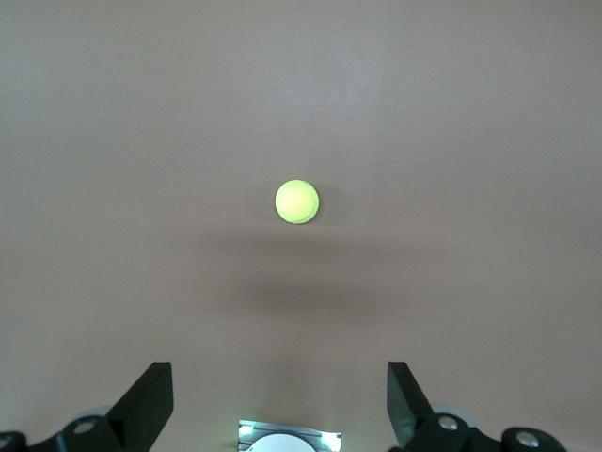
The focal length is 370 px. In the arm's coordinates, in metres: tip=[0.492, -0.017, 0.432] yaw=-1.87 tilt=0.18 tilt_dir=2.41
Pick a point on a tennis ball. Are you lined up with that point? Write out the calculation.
Tennis ball: pixel (297, 201)
Spot straight below the gripper: (316, 207)
Gap right in the picture ≈ -0.026 m
Gap up in the picture ≈ 0.010 m
Picture right, in the arm's axes = (cos(yaw), sin(yaw)) = (cos(-1.87), sin(-1.87)) = (-0.295, -0.956)
Picture up, in the arm's axes = (-sin(yaw), cos(yaw)) = (0.956, -0.295)
Move = gap right × picture right + gap up × picture up = -0.026 × (-0.295, -0.956) + 0.010 × (0.956, -0.295) = (0.017, 0.022) m
Target = tip + move = (0.492, -0.017) + (0.017, 0.022) = (0.509, 0.005) m
Length of the move = √(0.017² + 0.022²) = 0.028 m
Lined up (within 0.02 m)? 0.028 ≥ 0.02, so no
